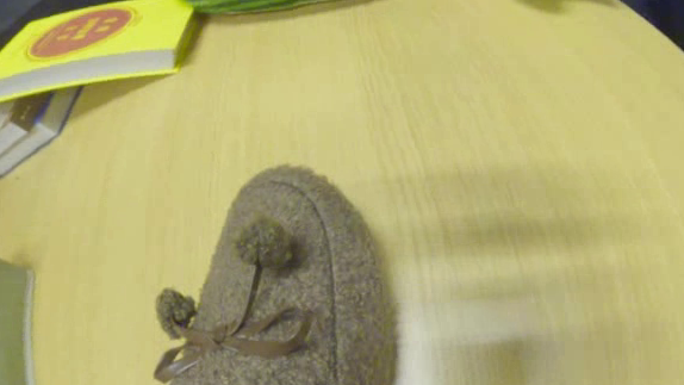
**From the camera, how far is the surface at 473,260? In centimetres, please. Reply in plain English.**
Somewhere near 19.7 centimeters.

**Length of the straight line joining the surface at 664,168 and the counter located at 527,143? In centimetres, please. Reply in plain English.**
~10.3 centimeters

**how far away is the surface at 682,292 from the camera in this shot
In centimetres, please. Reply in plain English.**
It's about 15.4 centimeters away.

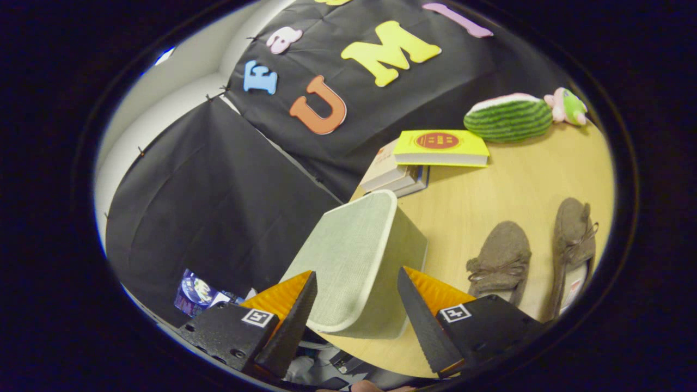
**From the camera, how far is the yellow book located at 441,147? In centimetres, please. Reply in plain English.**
Somewhere near 43.3 centimeters.

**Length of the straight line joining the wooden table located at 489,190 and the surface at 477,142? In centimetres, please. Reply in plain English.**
~19.5 centimeters

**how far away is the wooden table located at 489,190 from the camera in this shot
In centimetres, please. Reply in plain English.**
It's about 32.2 centimeters away.

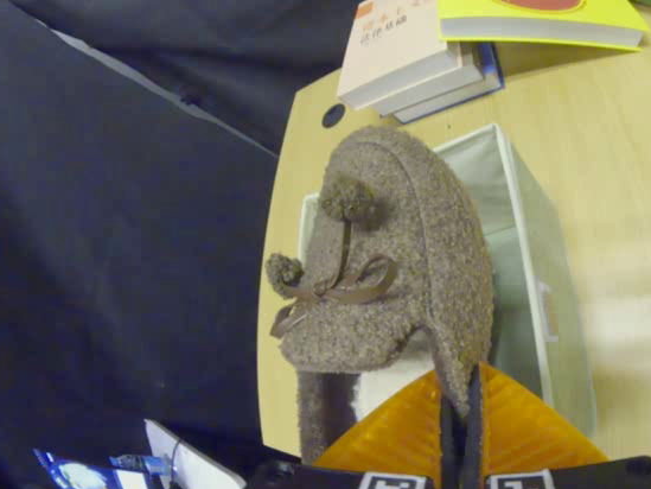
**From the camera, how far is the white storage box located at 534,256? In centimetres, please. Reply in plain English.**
Somewhere near 20.2 centimeters.

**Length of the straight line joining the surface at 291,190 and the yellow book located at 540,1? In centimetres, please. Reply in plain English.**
~53.1 centimeters

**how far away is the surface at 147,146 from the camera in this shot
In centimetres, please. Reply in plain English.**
It's about 91.6 centimeters away.

